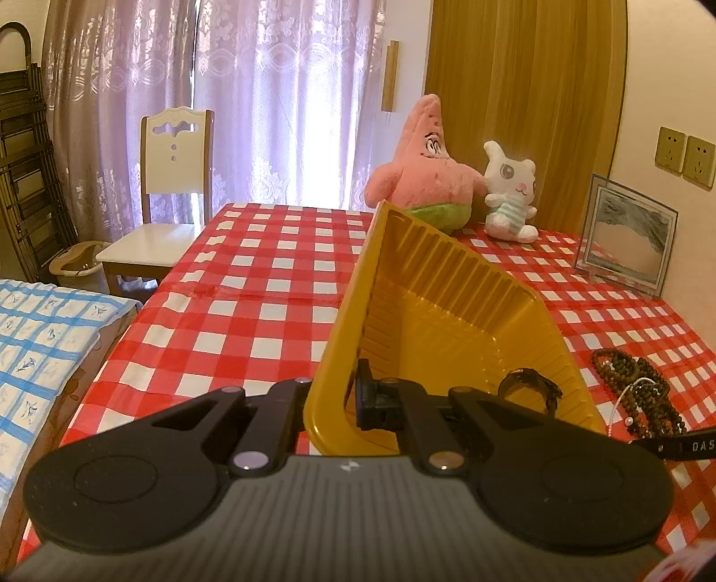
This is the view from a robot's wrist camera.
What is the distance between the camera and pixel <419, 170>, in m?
The distance between the lens and pixel <419, 170> is 0.493 m.
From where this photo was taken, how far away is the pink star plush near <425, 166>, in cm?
Along the camera's viewing axis, the pink star plush near <425, 166> is 49.3 cm out.
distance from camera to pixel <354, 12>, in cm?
In this image, the depth of pixel <354, 12> is roughly 103.2 cm.
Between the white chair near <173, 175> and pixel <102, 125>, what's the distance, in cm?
The real-world distance between the white chair near <173, 175> and pixel <102, 125> is approximately 54.8 cm.
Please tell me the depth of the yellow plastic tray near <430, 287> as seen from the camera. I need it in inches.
From the lens, the yellow plastic tray near <430, 287> is about 13.1 in away.
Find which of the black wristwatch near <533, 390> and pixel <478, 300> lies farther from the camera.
Measured from the camera, the farther of the black wristwatch near <533, 390> and pixel <478, 300> is pixel <478, 300>.
